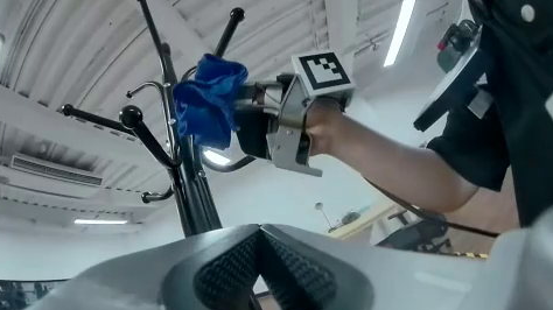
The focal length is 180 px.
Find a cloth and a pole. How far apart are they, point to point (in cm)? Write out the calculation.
Cloth: at (208, 99), depth ≈ 20.3 cm
Pole: at (196, 194), depth ≈ 21.0 cm
Offset in the image plane ≈ 11.8 cm
Depth offset = 21.0 − 20.3 = 0.7 cm
Distance = √(offset in the image plane² + depth offset²) = √(11.8² + 0.7²) = 11.8 cm
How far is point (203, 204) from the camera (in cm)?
20.6
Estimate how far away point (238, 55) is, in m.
1.980
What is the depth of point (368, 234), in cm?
242.3
